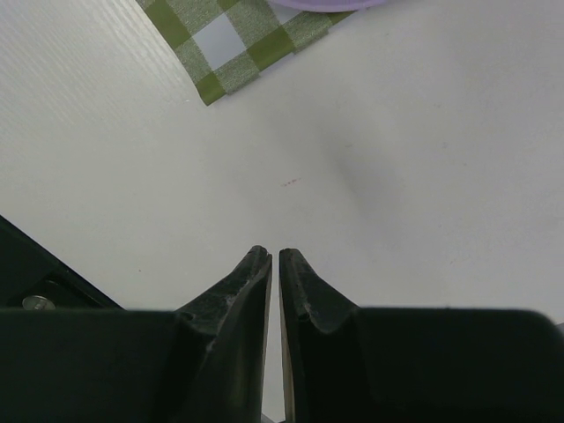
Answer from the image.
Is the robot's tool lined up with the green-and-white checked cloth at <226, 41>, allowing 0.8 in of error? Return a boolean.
False
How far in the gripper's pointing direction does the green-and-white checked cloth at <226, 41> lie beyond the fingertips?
About 12.7 cm
